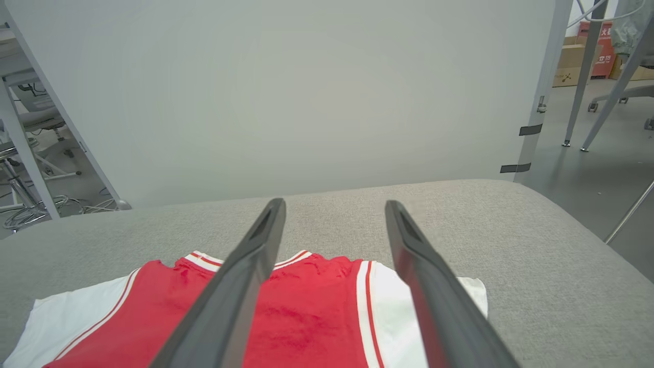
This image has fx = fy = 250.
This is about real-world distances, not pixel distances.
[request] How far is the spot at 357,162 located from the spot at 205,118? Roughly is fine.
[reply] 40 centimeters
[request] What margin of depth does the spot at 205,118 have over the spot at 501,106? Roughly is fine.
[reply] 10 centimeters
[request] Which one is farther, camera-wise: the spot at 132,271 or the spot at 174,37?
[reply] The spot at 174,37
[request] Let me know the depth of the spot at 357,162. Roughly is fine.
[reply] 64 centimeters
[request] distance from the spot at 202,305 to the spot at 132,271? Roughly is fine.
[reply] 36 centimeters
[request] what is distance of the spot at 330,290 to the camera
Roughly is fine.
[reply] 25 centimeters
[request] Estimate the camera's range to the spot at 202,305. Roughly is fine.
[reply] 6 centimeters
